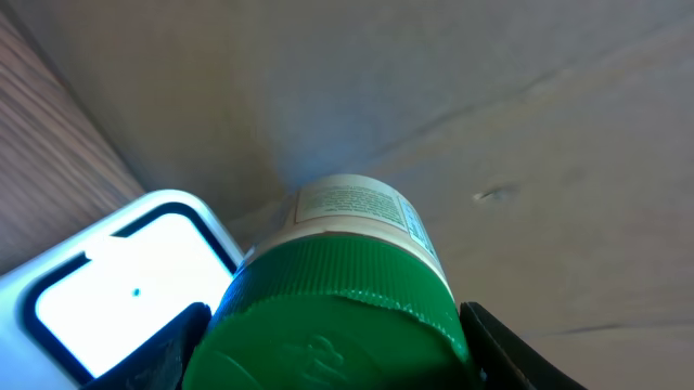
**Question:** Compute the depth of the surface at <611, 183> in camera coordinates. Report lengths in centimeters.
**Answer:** That's 16.1 cm.

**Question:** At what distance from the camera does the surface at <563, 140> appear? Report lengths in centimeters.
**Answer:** Close to 16.0 cm.

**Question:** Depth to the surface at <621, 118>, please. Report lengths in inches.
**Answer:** 5.8 in, roughly.

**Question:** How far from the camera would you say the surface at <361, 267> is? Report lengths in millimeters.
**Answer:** Looks like 72 mm.

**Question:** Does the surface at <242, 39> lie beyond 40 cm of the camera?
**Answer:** Nope.

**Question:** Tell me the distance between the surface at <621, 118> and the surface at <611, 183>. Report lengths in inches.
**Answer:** I'd say 1.2 in.

